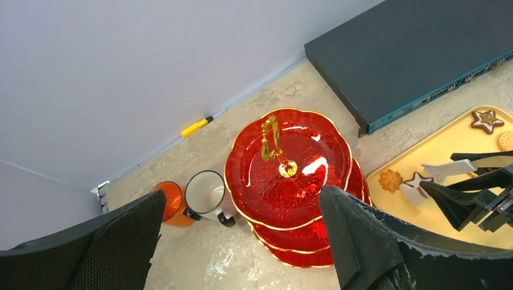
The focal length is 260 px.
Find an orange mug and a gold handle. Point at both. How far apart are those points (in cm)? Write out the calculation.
Orange mug: at (180, 217), depth ~ 53.4 cm
Gold handle: at (287, 169), depth ~ 33.2 cm
Offset across the image ~ 23.0 cm
Depth offset = 53.4 - 33.2 = 20.2 cm
Straight-line distance = sqrt(offset across the image**2 + depth offset**2) = sqrt(23.0**2 + 20.2**2) = 30.6 cm
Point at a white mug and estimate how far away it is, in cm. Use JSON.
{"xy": [207, 196], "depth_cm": 54.7}
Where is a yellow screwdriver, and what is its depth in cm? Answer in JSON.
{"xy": [196, 126], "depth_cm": 71.2}
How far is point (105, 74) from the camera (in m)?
0.528
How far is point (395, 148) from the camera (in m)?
0.532
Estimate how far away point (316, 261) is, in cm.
44.9
